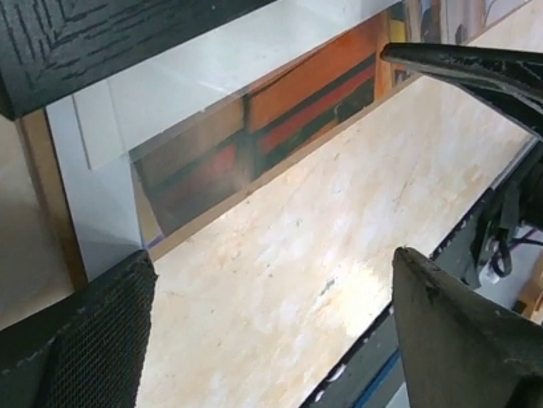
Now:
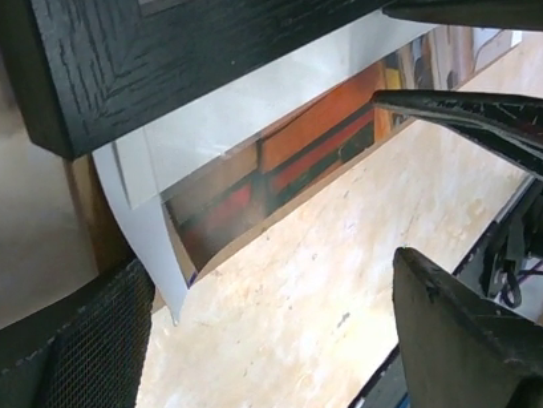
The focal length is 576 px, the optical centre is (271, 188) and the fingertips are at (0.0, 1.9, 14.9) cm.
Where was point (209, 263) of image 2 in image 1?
[182, 229]
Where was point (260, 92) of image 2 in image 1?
[247, 42]
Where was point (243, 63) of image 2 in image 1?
[226, 8]
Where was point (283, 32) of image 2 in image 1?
out of view
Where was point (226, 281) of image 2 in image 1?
[199, 247]
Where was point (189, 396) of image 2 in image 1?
[155, 368]
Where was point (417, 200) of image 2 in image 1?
[412, 163]
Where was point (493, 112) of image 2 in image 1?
[515, 71]
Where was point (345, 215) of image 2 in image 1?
[335, 179]
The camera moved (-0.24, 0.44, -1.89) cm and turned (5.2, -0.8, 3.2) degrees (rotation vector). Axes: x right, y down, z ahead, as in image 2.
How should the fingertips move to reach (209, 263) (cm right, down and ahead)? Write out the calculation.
Match in image 1: (182, 229)
Lens distortion: small
With the camera's turn undone = (182, 229) rotated by (-5.2, 0.8, -3.2) degrees = (193, 287)
Shift in y = 287 − 263 = 24 px
Pixels from centre = 287 − 188 = 99 px
Depth = (focal length × move down − pixels from centre × move ahead) / shift = (576 × 0.44 − 99 × (-1.89)) / 24 = (253.44 − (-187.11)) / 24 = 440.55 / 24 = 18.4 cm
Right of the camera = (x − centre x) × depth / focal length = (209 − 271) × 18.4 / 576 = -2.0 cm
Down from the camera = (y − centre y) × depth / focal length = (263 − 188) × 18.4 / 576 = 2.4 cm
Offset = (right, down, depth) − fingertips = (-2.0, 2.4, 18.4) − (0.0, 1.9, 14.9) = (-2.0, 0.5, 3.5) cm
Between the fingers? no
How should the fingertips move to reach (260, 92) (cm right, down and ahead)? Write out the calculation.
Match in image 1: (247, 42)
Lens distortion: small
With the camera's turn undone = (247, 42) rotated by (-5.2, 0.8, -3.2) degrees = (249, 98)
Shift in x = 249 − 260 = -11 px
Pixels from centre = 249 − 271 = -22 px
Depth = (focal length × move right − pixels from centre × move ahead) / shift = (576 × (-0.24) − (-22) × (-1.89)) / (-11) = (-138.24 − 41.58) / (-11) = -179.82 / (-11) = 16.3 cm
Right of the camera = (x − centre x) × depth / focal length = (260 − 271) × 16.3 / 576 = -0.3 cm
Down from the camera = (y − centre y) × depth / focal length = (92 − 188) × 16.3 / 576 = -2.7 cm
Offset = (right, down, depth) − fingertips = (-0.3, -2.7, 16.3) − (0.0, 1.9, 14.9) = (-0.3, -4.6, 1.4) cm
Between the fingers? no
